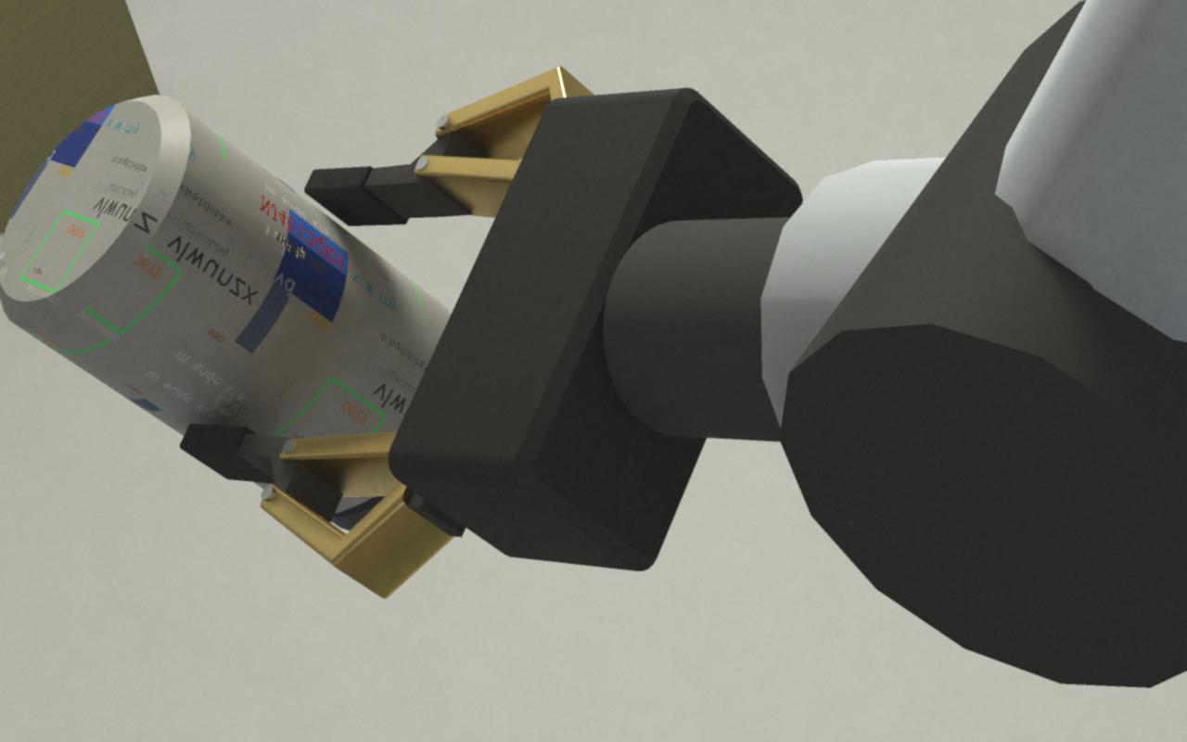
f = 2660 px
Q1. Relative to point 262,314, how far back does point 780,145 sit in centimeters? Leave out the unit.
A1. 199.9

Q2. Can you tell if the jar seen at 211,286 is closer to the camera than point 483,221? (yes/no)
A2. Yes.

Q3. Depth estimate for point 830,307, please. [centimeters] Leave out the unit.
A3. 60.1

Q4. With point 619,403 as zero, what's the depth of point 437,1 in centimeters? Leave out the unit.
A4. 238.6

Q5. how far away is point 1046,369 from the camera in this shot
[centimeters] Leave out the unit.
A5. 52.1

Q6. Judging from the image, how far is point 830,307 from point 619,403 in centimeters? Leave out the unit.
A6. 9.7

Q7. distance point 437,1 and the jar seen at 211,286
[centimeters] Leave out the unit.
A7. 232.7

